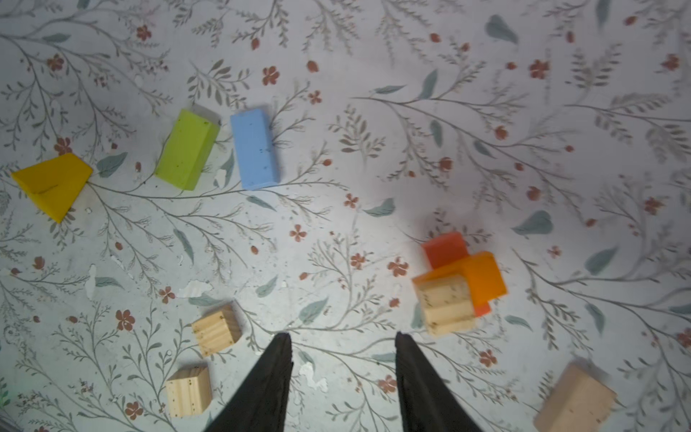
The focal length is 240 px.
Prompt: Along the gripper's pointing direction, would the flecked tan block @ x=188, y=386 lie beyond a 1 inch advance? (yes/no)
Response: yes

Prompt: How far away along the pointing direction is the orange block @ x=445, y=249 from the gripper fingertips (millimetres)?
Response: I'd say 87 millimetres.

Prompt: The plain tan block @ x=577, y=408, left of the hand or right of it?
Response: Hmm, right.

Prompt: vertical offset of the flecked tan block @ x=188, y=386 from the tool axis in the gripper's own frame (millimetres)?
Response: Shift 131 millimetres down.

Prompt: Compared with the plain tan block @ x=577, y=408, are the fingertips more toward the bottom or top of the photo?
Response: The fingertips are nearer the top of the photo than the plain tan block @ x=577, y=408.

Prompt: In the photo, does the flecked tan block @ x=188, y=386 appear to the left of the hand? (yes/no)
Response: yes

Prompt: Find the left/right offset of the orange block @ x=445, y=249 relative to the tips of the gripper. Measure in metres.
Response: Should be 0.08 metres to the right.

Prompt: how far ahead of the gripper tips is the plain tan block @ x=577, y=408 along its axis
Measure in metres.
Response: About 0.04 metres.

